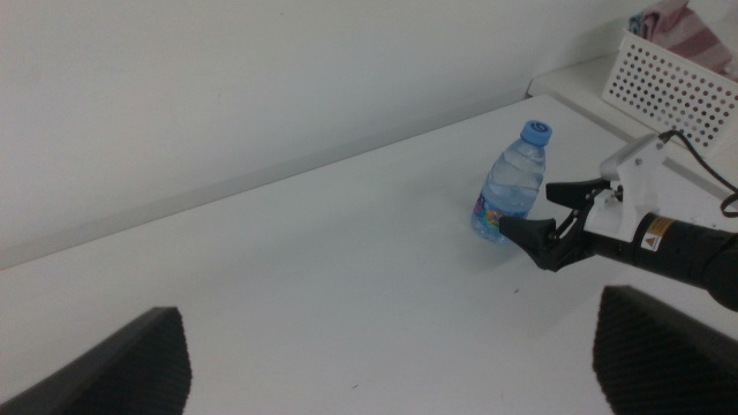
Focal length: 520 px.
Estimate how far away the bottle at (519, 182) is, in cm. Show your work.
Physical span ~ 6.3 cm
Opposite edges: (490, 170), (539, 191)
Span in pixels = sqrt((539 - 490)**2 + (191 - 170)**2) = 53 px
Distance from the camera = focal length * physical span / span in pixels = 520 * 6.3 / 53 = 61.8 cm
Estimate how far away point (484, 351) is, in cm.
55.3
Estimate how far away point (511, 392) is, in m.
0.52
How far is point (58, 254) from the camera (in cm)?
57.2
